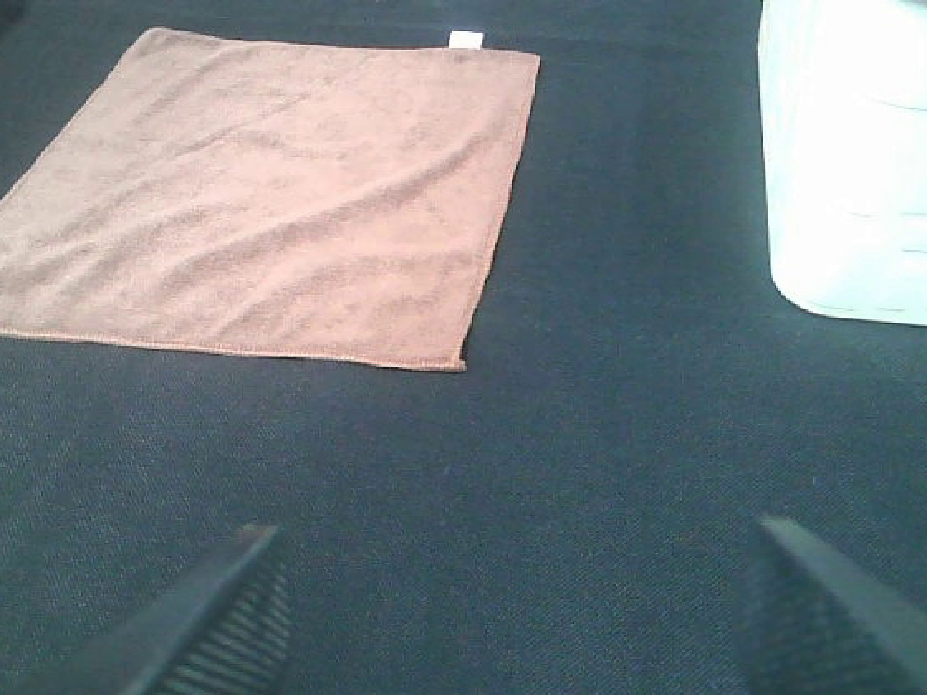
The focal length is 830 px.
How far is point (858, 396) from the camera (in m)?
0.44
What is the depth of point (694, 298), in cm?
48.4
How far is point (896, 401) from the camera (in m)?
0.43
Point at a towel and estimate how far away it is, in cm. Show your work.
Position in the image: (260, 191)
Opposite edges: (23, 175), (503, 213)
Span in the image = sqrt((503 - 23)^2 + (213 - 175)^2) = 482 px
Physical span ≈ 32.8 cm
Distance from the camera = focal length * physical span / span in the image = 830 * 32.8 / 482 = 56.5 cm
